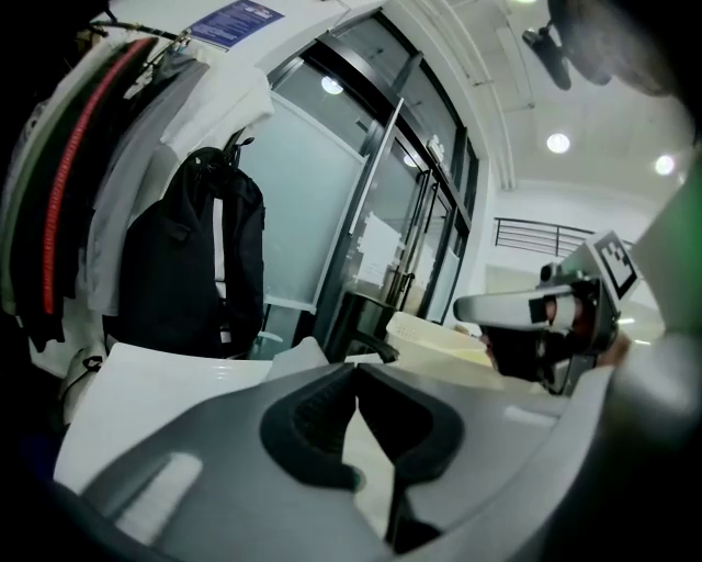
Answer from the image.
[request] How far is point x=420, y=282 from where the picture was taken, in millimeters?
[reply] 2060 mm
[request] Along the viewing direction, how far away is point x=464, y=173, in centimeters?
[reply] 272.7 cm
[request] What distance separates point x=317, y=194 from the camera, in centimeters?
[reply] 102.4 cm
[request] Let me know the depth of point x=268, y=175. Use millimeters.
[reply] 801 mm
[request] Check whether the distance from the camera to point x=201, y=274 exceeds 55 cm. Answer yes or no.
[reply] no
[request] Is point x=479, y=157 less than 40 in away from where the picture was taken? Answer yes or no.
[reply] no
